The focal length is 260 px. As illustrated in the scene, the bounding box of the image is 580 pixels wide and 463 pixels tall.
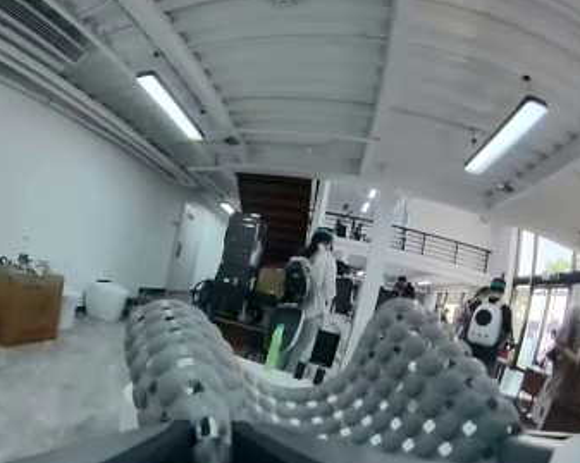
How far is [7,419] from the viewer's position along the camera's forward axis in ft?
1.77

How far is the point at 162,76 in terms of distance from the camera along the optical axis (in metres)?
2.41

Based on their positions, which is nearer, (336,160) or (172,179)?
(336,160)

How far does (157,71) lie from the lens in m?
2.33

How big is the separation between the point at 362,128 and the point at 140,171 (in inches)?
126.74

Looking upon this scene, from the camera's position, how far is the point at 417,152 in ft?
10.61

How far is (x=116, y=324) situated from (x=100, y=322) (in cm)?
21.1

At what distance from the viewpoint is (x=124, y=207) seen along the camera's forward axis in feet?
11.42

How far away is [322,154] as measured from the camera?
3.81 meters

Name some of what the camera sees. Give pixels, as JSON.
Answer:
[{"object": "mat", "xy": [351, 382]}]

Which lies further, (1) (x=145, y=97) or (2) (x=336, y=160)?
(2) (x=336, y=160)

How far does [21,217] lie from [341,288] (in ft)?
13.27

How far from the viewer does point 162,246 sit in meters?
4.61

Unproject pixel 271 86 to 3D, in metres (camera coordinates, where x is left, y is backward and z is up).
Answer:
(0.128, -2.597, 1.462)

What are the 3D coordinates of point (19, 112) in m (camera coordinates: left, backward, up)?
(2.535, -1.706, 1.437)

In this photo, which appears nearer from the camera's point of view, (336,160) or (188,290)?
(336,160)

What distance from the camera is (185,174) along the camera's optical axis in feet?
14.15

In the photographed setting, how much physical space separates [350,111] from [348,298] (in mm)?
2318
